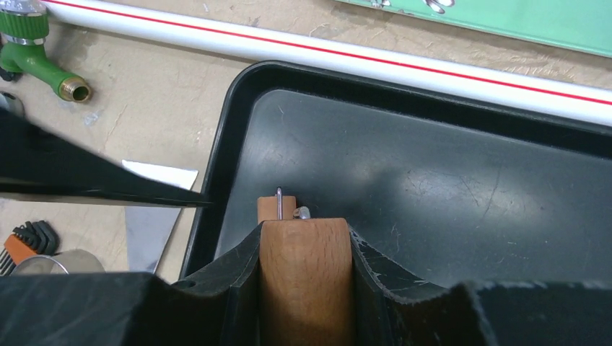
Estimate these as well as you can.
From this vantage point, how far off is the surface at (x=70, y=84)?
about 29.3cm
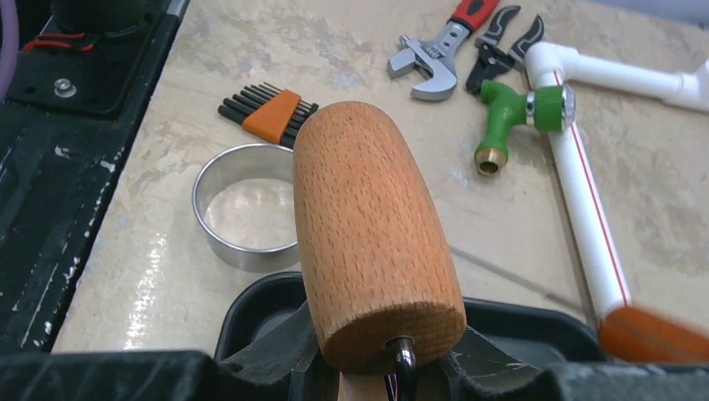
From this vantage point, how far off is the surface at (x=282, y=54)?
about 40.1cm
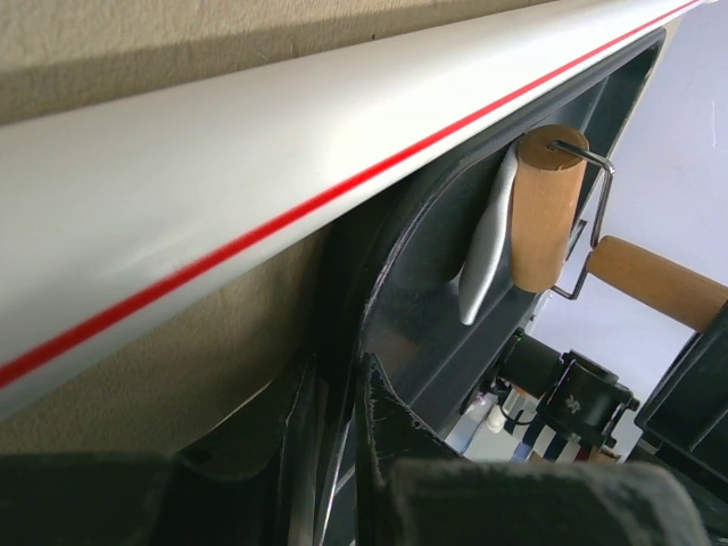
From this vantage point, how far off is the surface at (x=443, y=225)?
about 19.1cm
